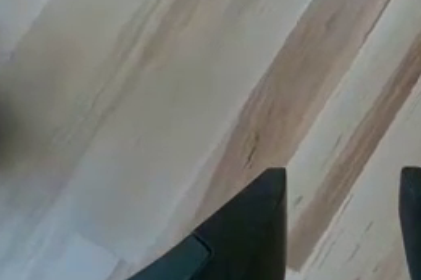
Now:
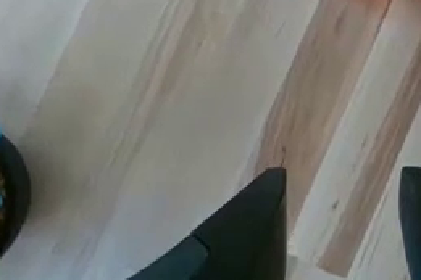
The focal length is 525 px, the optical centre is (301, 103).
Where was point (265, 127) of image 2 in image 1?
[242, 111]
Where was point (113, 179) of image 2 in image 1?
[80, 139]
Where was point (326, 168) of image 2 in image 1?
[297, 160]
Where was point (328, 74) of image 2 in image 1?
[313, 68]
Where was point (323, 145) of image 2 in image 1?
[297, 137]
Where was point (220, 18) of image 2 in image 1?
out of view
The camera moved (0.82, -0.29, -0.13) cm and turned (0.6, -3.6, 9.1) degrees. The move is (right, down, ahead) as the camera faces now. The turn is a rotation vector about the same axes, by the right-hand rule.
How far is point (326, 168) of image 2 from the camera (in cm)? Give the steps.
Same point in image 1: (297, 160)
Lens distortion: small
Corrected for the turn = (297, 160) rotated by (-0.6, 3.6, -9.1) degrees = (339, 163)
Disparity in x = 339 - 326 = 13 px
Pixels from centre = 339 - 301 = 38 px
Depth = (focal length * move right - pixels from centre * move ahead) / disparity = (525 * 0.82 - 38 * (-0.13)) / 13 = (430.5 - (-4.94)) / 13 = 435.44 / 13 = 33.5 cm
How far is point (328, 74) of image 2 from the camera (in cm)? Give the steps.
Same point in image 1: (313, 68)
Lens distortion: small
Corrected for the turn = (313, 68) rotated by (-0.6, 3.6, -9.1) degrees = (341, 69)
Disparity in x = 341 - 328 = 13 px
Pixels from centre = 341 - 301 = 40 px
Depth = (focal length * move right - pixels from centre * move ahead) / disparity = (525 * 0.82 - 40 * (-0.13)) / 13 = (430.5 - (-5.2)) / 13 = 435.7 / 13 = 33.5 cm
